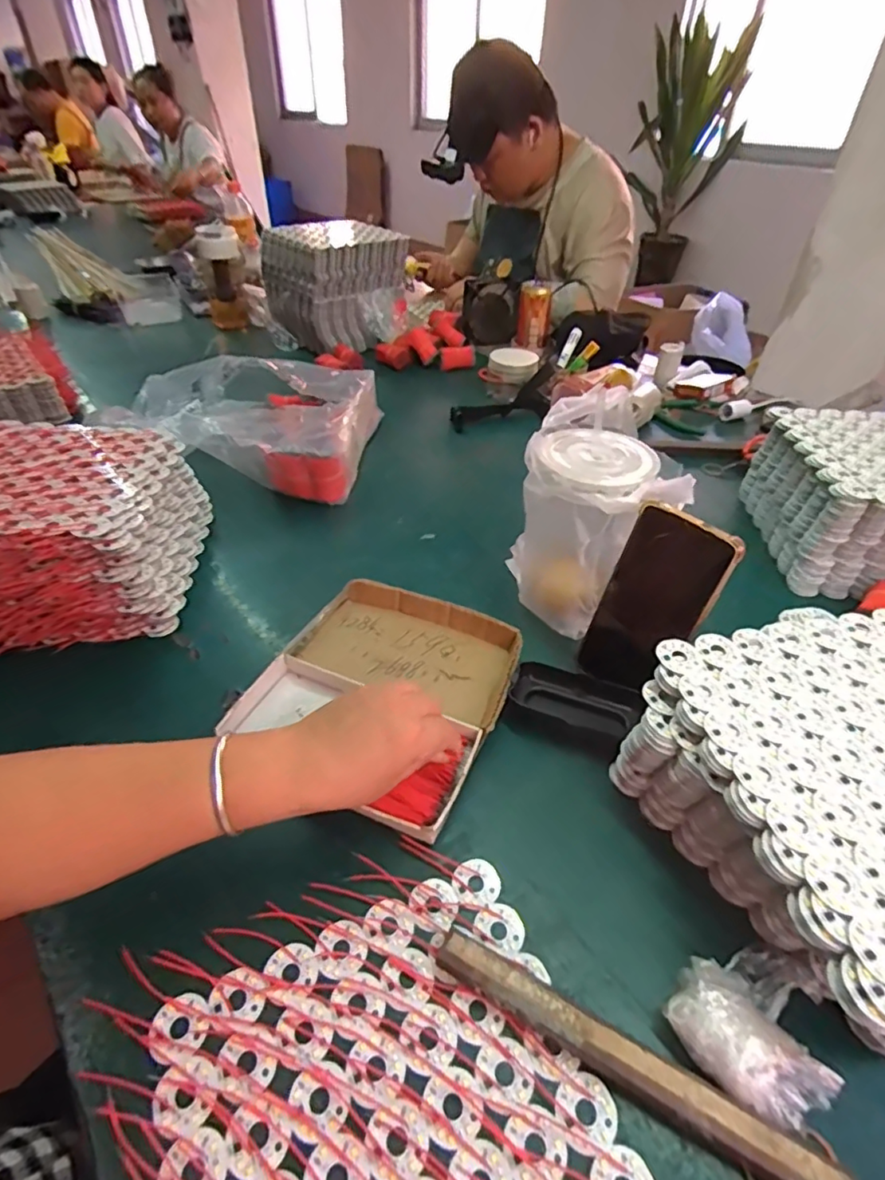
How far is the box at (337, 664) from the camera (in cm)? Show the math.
Edge pixels: (233, 702), (449, 814)
Physical size ≈ 20.9 cm
Apparent size = sqrt((449 - 233)^2 + (814 - 702)^2) = 243 px
Focal length ≈ 560 px
Distance from the camera = focal length * physical size / apparent size = 560 * 20.9 / 243 = 48.2 cm
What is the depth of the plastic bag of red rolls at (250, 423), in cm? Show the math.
Edge pixels: (89, 417), (357, 470)
Physical size ≈ 39.7 cm
Apparent size = sqrt((357 - 89)^2 + (470 - 417)^2) = 273 px
Distance from the camera = focal length * physical size / apparent size = 560 * 39.7 / 273 = 81.4 cm
